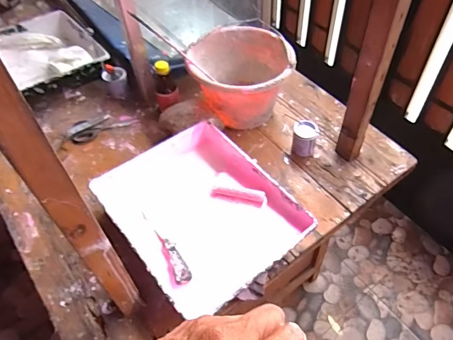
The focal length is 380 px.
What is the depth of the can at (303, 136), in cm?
89.1
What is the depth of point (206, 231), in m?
0.706
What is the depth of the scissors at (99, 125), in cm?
93.2
